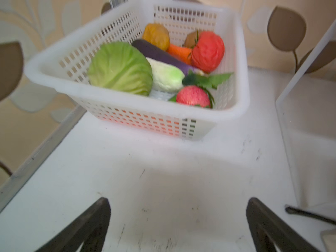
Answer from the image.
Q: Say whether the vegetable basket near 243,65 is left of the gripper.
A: nope
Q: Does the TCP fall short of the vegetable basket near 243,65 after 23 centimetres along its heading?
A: nope
